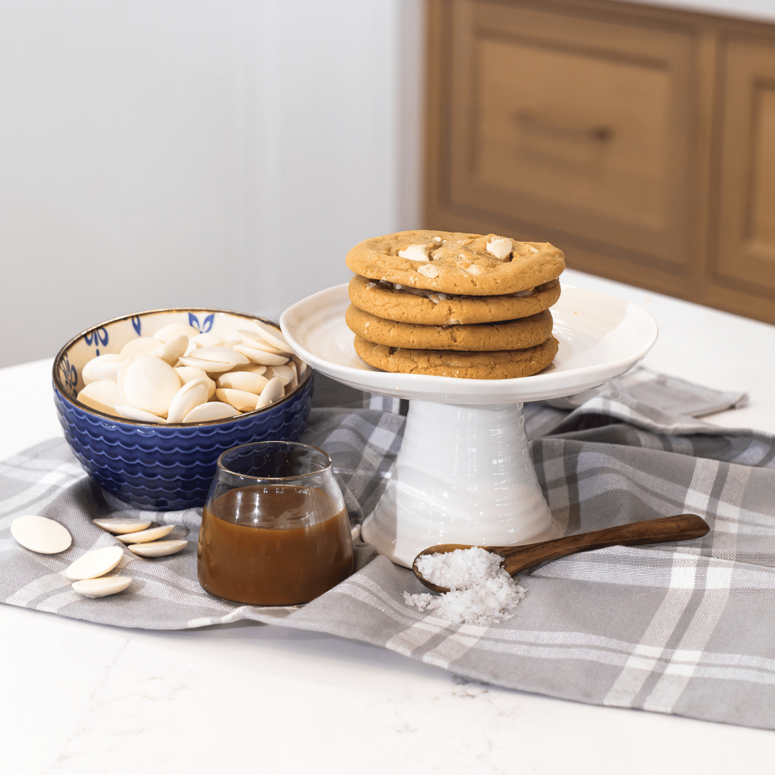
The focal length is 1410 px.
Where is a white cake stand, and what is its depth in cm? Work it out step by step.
Location: (469, 423)
Edges: (364, 522), (655, 339)
Size in pixels = sqrt((655 - 364)**2 + (522 - 339)**2) = 344 px
Actual size ~ 15.2 cm
Depth = focal length * actual size / size in pixels = 1410 * 15.2 / 344 = 62.3 cm
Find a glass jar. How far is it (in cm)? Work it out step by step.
Location: (274, 526)
Edges: (262, 604), (286, 442)
Size in pixels = sqrt((286 - 262)**2 + (604 - 442)**2) = 164 px
Actual size ~ 6.7 cm
Depth = focal length * actual size / size in pixels = 1410 * 6.7 / 164 = 57.6 cm
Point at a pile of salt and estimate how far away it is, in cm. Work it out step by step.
Location: (467, 587)
Edges: (404, 593), (523, 596)
Size in pixels = sqrt((523 - 404)**2 + (596 - 593)**2) = 119 px
Actual size ~ 5.0 cm
Depth = focal length * actual size / size in pixels = 1410 * 5.0 / 119 = 59.2 cm
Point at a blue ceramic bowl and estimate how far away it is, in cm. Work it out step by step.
Location: (162, 447)
Edges: (58, 412), (302, 429)
Size in pixels = sqrt((302 - 58)**2 + (429 - 412)**2) = 245 px
Actual size ~ 11.1 cm
Depth = focal length * actual size / size in pixels = 1410 * 11.1 / 245 = 63.9 cm
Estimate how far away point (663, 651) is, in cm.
55.8
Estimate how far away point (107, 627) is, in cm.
57.9
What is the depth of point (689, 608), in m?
0.58
